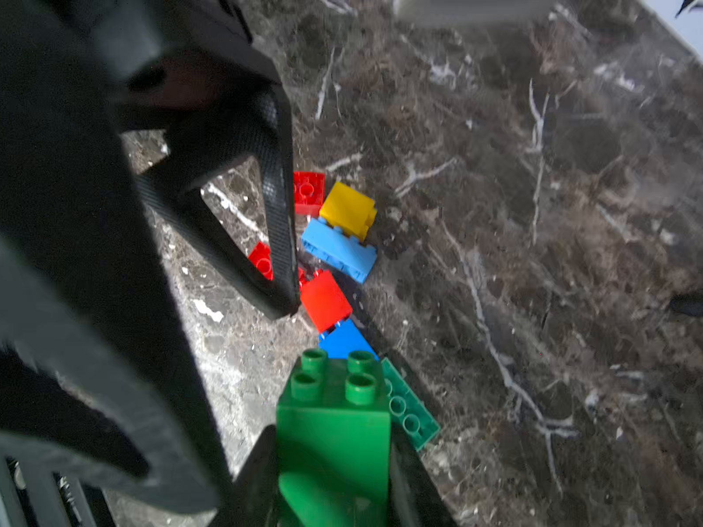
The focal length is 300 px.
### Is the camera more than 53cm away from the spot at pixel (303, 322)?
No

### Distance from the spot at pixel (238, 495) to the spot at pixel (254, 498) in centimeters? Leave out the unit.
0.4

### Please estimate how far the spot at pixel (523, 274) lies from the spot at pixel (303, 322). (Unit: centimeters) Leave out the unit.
20.7

